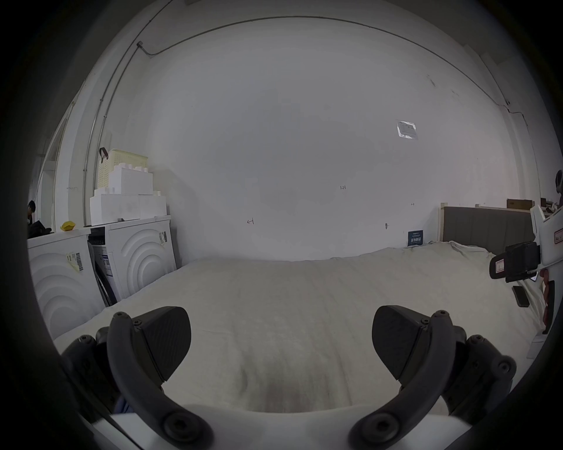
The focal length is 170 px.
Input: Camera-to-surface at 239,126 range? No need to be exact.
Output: 104 centimeters
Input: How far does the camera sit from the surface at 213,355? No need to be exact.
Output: 29 centimeters
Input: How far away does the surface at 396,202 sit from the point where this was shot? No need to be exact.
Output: 105 centimeters
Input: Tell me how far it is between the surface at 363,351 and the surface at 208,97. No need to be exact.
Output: 173 centimeters
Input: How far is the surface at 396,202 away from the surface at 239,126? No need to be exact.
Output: 129 centimeters
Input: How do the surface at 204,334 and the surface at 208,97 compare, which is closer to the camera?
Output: The surface at 204,334
